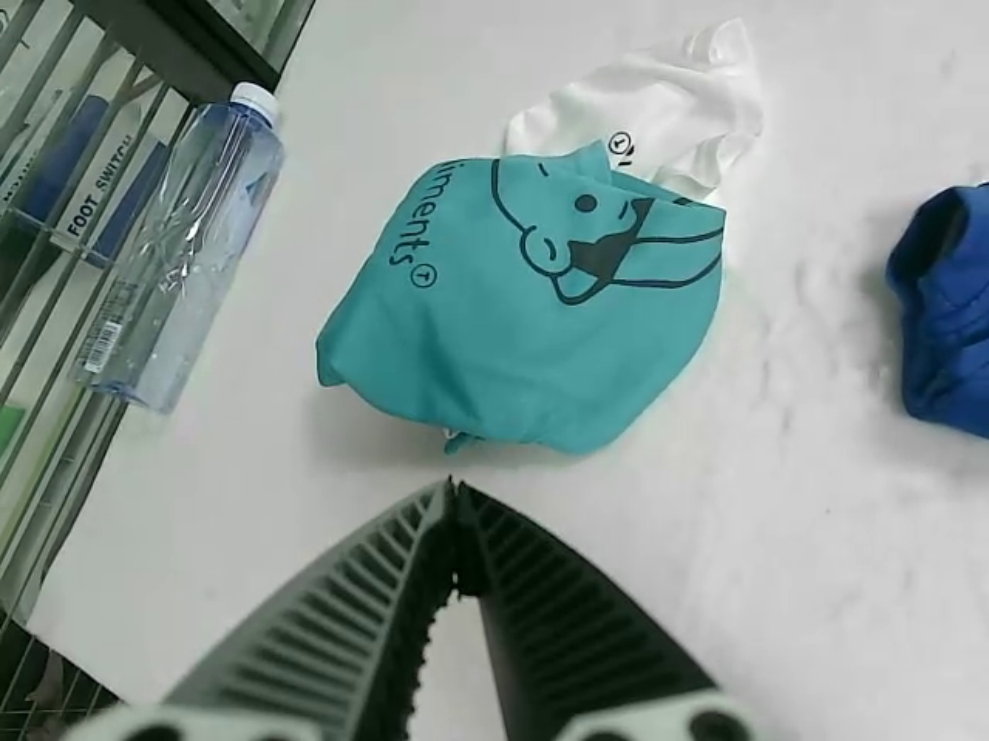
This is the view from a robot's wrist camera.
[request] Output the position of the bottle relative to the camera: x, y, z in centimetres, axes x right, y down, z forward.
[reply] (-22.3, -2.0, 44.6)
